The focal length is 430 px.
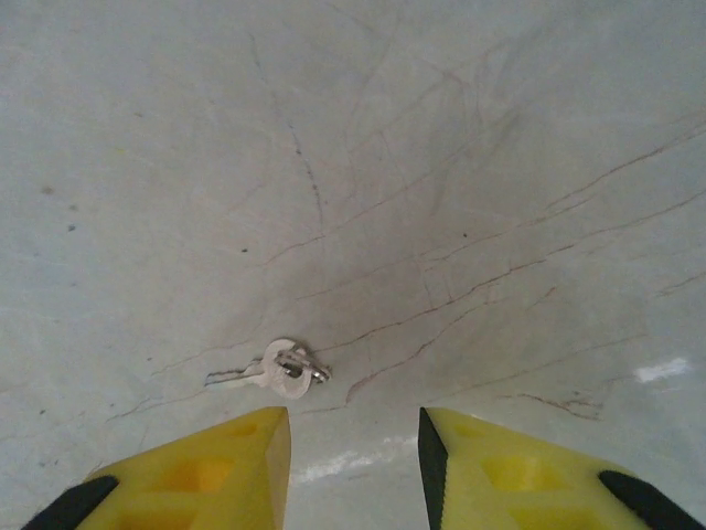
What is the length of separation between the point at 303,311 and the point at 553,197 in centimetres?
6.3

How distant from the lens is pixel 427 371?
10.5cm

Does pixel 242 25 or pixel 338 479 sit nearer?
pixel 242 25

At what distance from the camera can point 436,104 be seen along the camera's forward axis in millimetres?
91

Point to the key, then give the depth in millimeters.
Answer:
[277, 372], 116 millimeters

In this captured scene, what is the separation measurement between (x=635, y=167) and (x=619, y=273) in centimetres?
2.1

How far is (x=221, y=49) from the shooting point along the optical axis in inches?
3.95

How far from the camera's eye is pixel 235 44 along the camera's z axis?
3.91 inches

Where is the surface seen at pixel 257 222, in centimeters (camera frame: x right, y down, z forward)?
(-2.2, -1.1, 10.8)

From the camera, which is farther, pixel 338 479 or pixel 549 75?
pixel 338 479

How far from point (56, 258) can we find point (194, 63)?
0.237ft

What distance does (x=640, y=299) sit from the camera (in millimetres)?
89

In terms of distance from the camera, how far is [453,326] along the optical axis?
0.330 feet

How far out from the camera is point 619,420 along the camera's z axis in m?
0.096

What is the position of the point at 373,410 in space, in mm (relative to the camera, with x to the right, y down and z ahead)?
(7, 37, 111)

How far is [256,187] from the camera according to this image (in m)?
0.106

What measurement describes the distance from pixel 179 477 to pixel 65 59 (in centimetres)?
10.8
